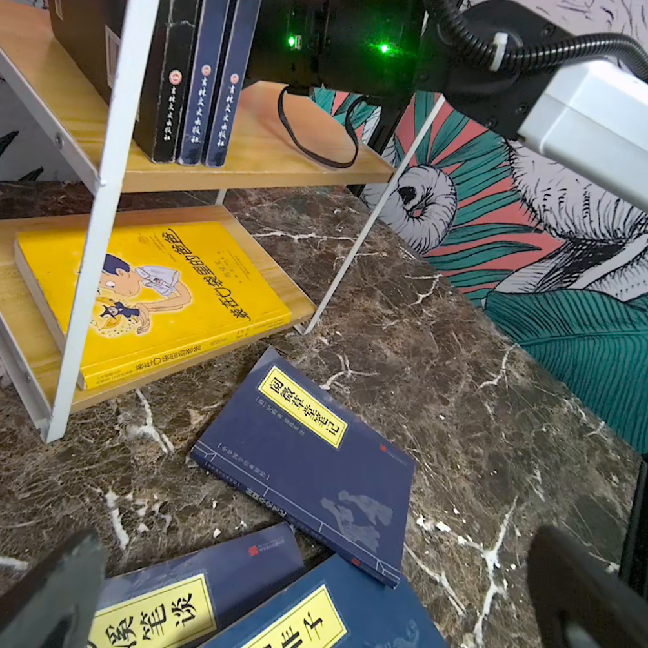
If you number the objects in this photo along a horizontal line so that the dark book seen at 287,445 gets a smaller number than the yellow book seen at 184,294, do you start counting from the right or left? Answer: Right
A crop window is centered on the yellow book seen at 184,294. To re-center it on the dark book seen at 287,445, which way should it slide, left or right? Answer: Right
